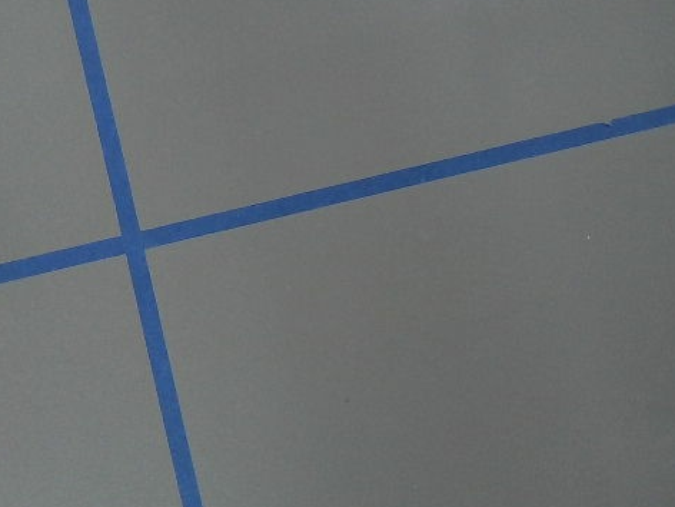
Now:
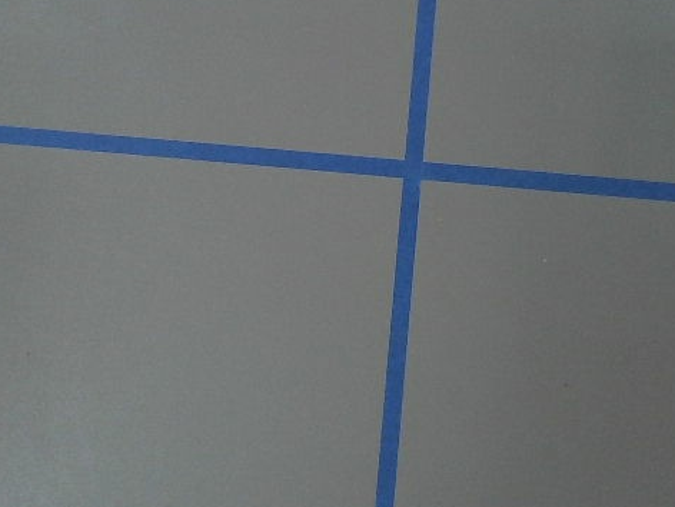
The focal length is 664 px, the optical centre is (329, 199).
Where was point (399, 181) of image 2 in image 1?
[122, 257]
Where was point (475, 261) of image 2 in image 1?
[222, 311]
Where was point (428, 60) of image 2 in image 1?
[113, 130]
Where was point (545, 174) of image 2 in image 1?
[262, 204]
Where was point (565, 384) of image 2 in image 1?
[344, 399]
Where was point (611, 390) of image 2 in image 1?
[388, 390]
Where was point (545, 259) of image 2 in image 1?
[288, 287]
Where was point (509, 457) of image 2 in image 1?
[314, 488]
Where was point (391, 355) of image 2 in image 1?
[169, 432]
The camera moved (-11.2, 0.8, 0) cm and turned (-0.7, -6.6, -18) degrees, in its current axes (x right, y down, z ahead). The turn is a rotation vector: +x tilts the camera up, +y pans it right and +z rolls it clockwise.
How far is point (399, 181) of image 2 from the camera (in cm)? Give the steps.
Same point in image 1: (122, 257)
Lens distortion: small
Without the rotation = (122, 257) rotated by (0.7, 6.6, 18) degrees = (196, 194)
Disparity in x = 196 − 399 = -203 px
Pixels from centre = 196 − 329 = -133 px
Depth = (focal length × move right − pixels from centre × move ahead) / disparity = (664 × (-11.2) − (-133) × 0) / (-203) = (-7436.8 − 0) / (-203) = -7436.8 / (-203) = 36.6 cm
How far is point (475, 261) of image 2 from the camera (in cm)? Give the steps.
Same point in image 1: (222, 311)
Lens distortion: small
Without the rotation = (222, 311) rotated by (0.7, 6.6, 18) degrees = (271, 275)
Disparity in x = 271 − 475 = -204 px
Pixels from centre = 271 − 329 = -58 px
Depth = (focal length × move right − pixels from centre × move ahead) / disparity = (664 × (-11.2) − (-58) × 0) / (-204) = (-7436.8 − 0) / (-204) = -7436.8 / (-204) = 36.5 cm
